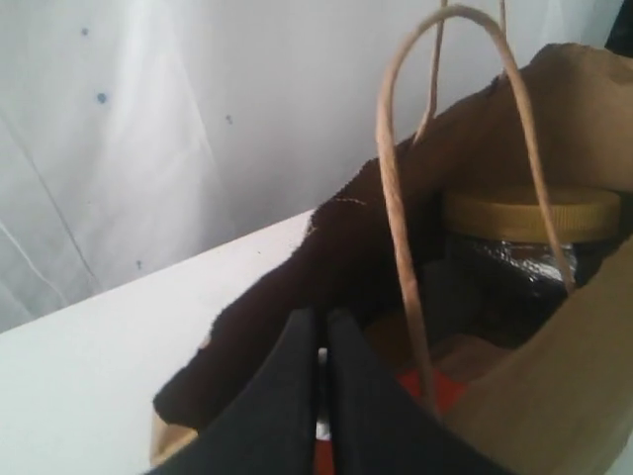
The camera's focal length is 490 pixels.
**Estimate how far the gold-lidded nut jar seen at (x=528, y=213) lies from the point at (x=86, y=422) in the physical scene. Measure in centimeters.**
My estimate is 37.1 cm.

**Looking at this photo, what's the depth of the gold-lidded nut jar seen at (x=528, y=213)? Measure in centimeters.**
About 24.4 cm.

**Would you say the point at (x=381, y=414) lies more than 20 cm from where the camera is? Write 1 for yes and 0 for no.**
0

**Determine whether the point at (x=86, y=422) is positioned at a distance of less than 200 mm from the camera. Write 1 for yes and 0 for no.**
0

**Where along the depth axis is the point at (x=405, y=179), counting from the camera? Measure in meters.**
Estimated at 0.222 m.

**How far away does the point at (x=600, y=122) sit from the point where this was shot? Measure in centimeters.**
The depth is 27.3 cm.

